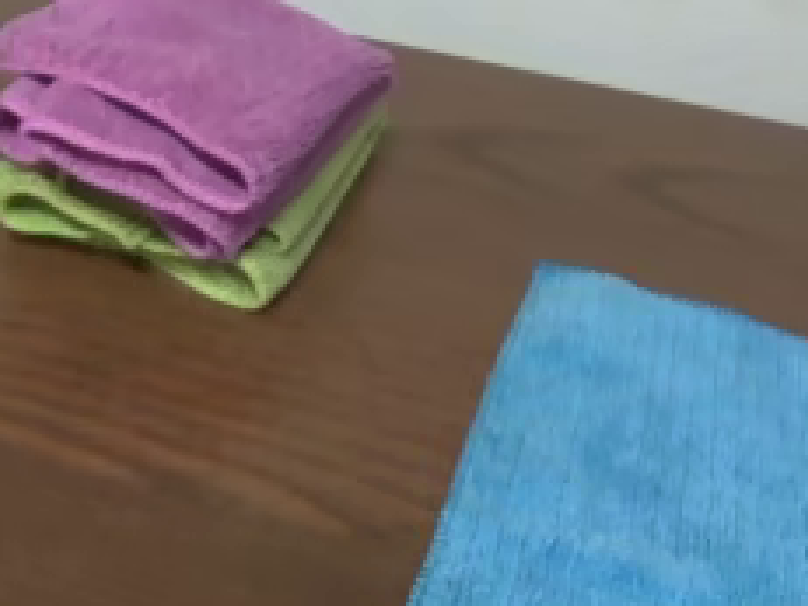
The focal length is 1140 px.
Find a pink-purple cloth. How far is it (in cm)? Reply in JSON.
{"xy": [187, 96], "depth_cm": 38.2}
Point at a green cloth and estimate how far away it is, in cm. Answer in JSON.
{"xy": [47, 208], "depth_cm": 41.5}
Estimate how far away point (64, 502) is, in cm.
32.1
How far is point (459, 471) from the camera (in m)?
0.343
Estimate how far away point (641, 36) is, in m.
0.616
